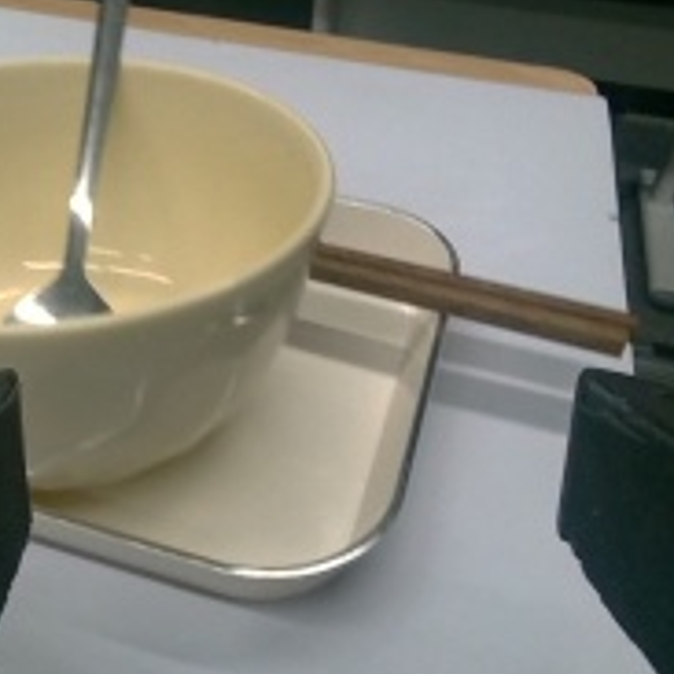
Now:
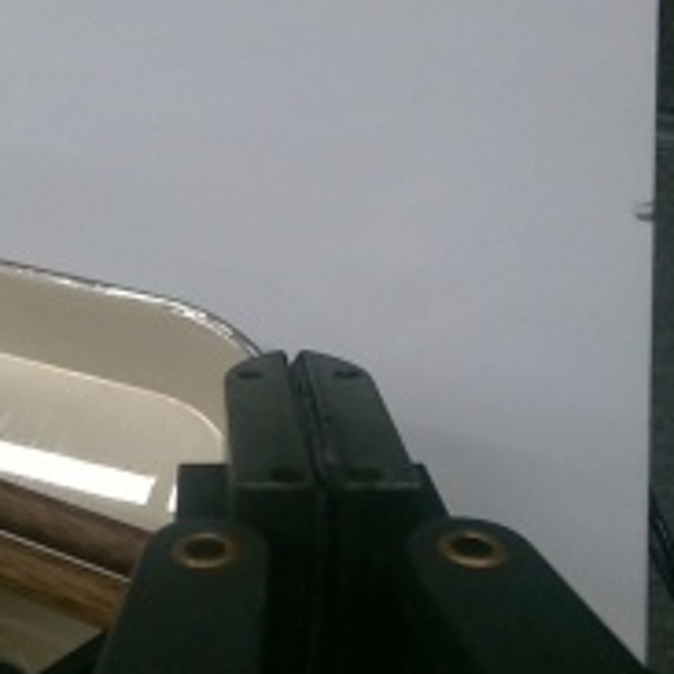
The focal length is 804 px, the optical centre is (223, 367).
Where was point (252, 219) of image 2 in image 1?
[396, 204]
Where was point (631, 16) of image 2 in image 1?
[598, 141]
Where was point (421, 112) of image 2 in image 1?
[484, 170]
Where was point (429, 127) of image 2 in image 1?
[489, 176]
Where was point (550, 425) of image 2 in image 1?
[575, 286]
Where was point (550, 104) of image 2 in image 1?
[557, 172]
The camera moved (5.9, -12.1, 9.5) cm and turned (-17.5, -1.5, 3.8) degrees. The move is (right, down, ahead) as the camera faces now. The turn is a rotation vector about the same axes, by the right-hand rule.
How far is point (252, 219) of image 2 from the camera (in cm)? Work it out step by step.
In image 1: (396, 204)
Lens distortion: small
With the camera's turn undone = (396, 204) rotated by (17.5, 1.5, -3.8) degrees = (420, -94)
Parallax in y = -94 − 219 = -313 px
Pixels from centre = -94 − 367 = -461 px
Depth = (focal length × move down − pixels from centre × move ahead) / parallax = (804 × (-12.1) − (-461) × 9.5) / (-313) = (-9728.4 − (-4379.5)) / (-313) = -5348.9 / (-313) = 17.1 cm
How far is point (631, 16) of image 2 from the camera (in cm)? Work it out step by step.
In image 1: (598, 141)
Lens distortion: small
With the camera's turn undone = (598, 141) rotated by (17.5, 1.5, -3.8) degrees = (658, -196)
Parallax in y = -196 − 16 = -212 px
Pixels from centre = -196 − 367 = -563 px
Depth = (focal length × move down − pixels from centre × move ahead) / parallax = (804 × (-12.1) − (-563) × 9.5) / (-212) = (-9728.4 − (-5348.5)) / (-212) = -4379.9 / (-212) = 20.7 cm
